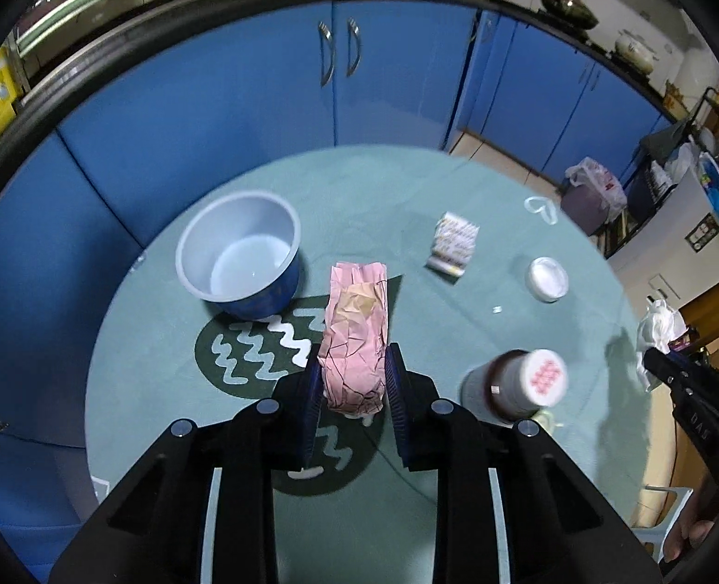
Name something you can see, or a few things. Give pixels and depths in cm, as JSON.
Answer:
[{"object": "blue bowl", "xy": [245, 261], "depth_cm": 21.0}, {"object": "crumpled pink paper", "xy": [356, 341], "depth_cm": 10.6}, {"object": "table", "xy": [379, 196], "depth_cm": 25.8}]

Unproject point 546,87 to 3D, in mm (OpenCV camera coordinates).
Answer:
(845, -908, 825)

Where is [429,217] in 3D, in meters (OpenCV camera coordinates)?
(0.064, -0.067, 0.248)

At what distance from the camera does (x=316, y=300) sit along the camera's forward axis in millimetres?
207

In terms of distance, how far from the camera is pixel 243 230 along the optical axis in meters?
0.208

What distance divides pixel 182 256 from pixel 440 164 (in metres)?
0.270

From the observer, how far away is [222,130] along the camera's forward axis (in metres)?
0.277

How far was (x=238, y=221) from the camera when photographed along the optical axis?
200mm

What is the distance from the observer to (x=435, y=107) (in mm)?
778

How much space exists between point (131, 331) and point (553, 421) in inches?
13.85

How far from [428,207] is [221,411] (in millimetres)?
241

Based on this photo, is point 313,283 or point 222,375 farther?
point 313,283

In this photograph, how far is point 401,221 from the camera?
0.244 meters

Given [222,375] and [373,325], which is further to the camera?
[222,375]

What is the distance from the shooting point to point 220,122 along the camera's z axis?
26.6 centimetres

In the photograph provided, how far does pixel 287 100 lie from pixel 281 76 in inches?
1.69

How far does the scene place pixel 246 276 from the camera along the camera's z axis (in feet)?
0.674

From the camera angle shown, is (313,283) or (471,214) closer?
(313,283)
